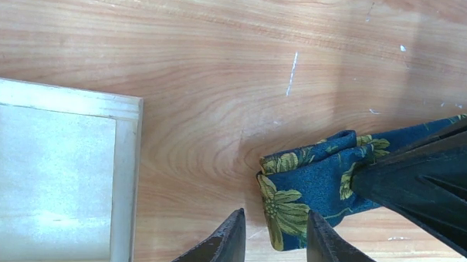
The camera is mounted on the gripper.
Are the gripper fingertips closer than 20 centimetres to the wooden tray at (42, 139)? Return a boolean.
true
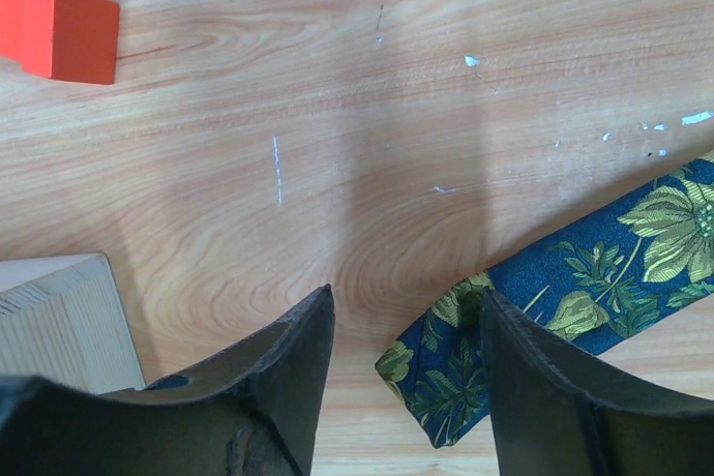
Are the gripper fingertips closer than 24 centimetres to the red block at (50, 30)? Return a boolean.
true
